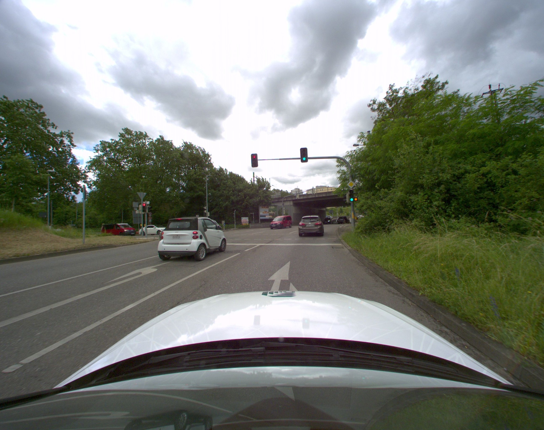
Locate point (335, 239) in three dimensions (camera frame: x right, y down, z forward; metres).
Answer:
(3.65, 1.52, 12.40)

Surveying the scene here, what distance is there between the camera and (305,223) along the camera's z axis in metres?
14.0

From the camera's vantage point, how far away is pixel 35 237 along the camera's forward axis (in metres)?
11.0

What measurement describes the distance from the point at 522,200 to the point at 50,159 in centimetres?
4526

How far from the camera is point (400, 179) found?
856 cm

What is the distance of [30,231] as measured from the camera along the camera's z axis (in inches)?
444

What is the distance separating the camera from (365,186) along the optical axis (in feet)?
43.2

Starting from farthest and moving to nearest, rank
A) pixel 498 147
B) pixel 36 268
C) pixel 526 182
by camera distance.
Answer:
pixel 498 147, pixel 36 268, pixel 526 182

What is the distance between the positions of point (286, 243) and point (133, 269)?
691cm

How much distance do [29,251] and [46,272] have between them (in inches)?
178

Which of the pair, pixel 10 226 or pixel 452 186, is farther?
pixel 10 226

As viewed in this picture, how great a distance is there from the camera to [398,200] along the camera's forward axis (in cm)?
815

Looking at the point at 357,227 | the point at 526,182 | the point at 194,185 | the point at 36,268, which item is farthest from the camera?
the point at 194,185

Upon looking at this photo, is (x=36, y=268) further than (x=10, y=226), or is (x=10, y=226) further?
(x=10, y=226)

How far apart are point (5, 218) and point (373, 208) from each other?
61.7 feet

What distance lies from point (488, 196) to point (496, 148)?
2.72m

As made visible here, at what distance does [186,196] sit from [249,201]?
13532 mm

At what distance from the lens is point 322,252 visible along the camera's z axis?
26.7 feet

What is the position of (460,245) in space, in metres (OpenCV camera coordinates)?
(3.80, 0.64, 4.19)

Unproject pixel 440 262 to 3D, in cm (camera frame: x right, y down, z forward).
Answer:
(333, 96, 413)

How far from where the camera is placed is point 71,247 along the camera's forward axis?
368 inches

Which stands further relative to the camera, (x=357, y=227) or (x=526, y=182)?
(x=357, y=227)

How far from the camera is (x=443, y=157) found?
8169 mm
